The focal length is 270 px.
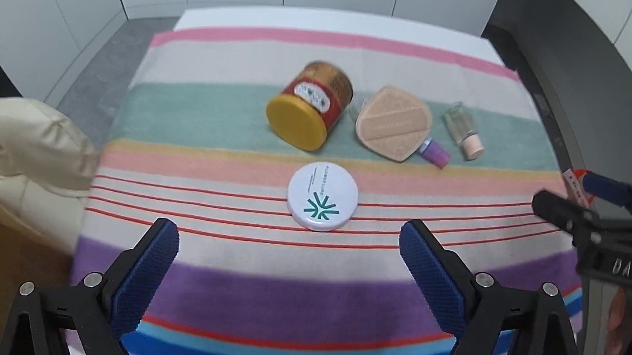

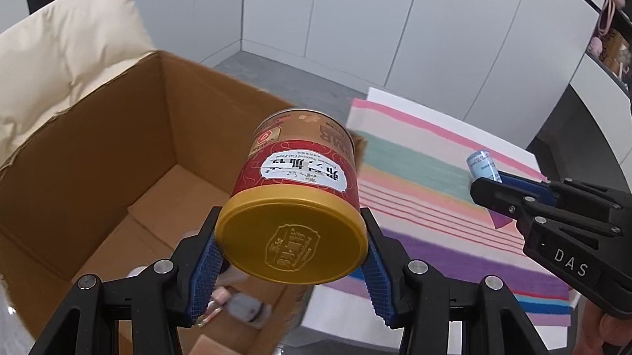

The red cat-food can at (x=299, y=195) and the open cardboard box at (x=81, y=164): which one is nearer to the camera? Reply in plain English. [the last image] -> Closer: the red cat-food can
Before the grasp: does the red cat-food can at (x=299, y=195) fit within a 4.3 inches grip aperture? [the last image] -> Yes
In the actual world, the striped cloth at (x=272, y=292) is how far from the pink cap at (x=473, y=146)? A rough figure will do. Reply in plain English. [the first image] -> Roughly 9 inches in a straight line.
